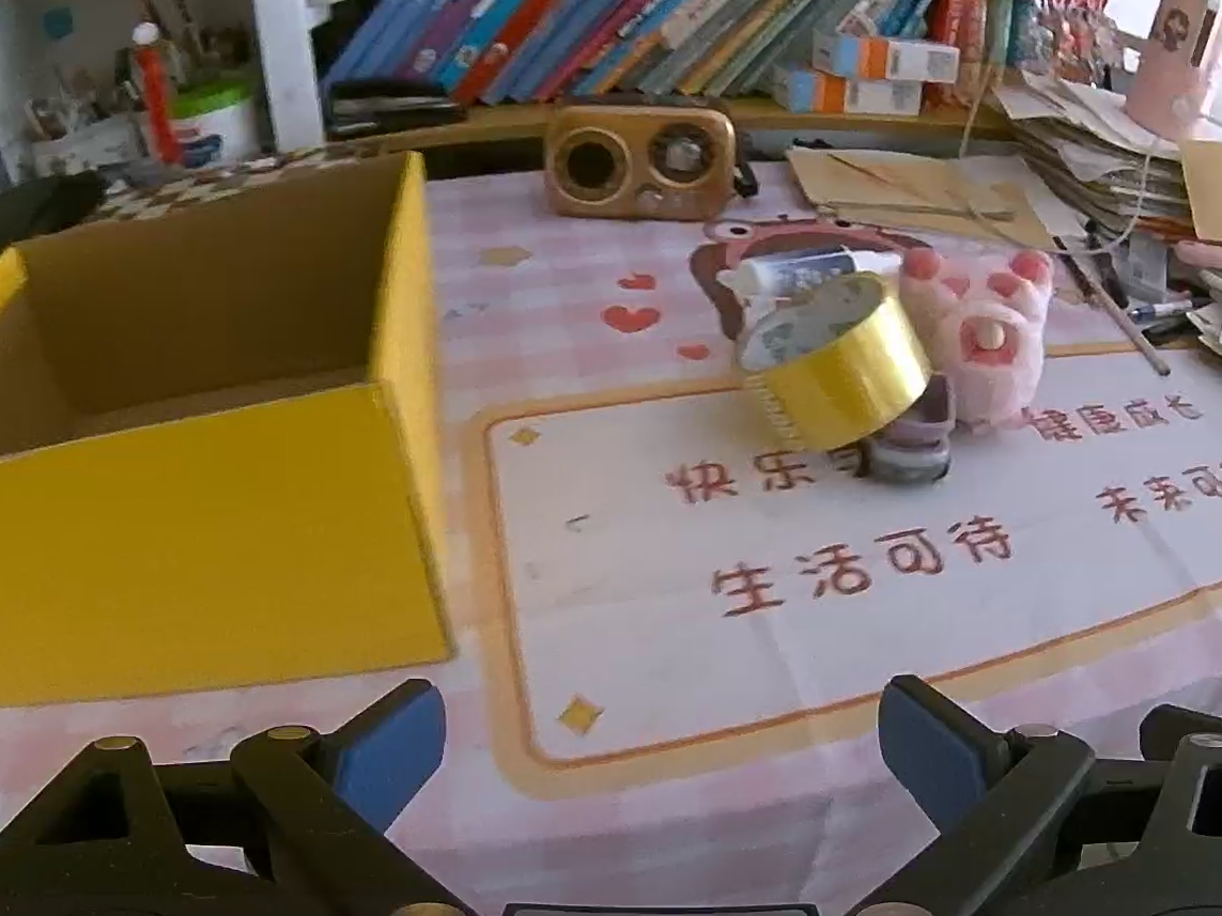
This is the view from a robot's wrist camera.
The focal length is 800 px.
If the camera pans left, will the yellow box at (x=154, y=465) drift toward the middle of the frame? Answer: Yes
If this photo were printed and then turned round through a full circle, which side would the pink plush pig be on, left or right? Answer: Right
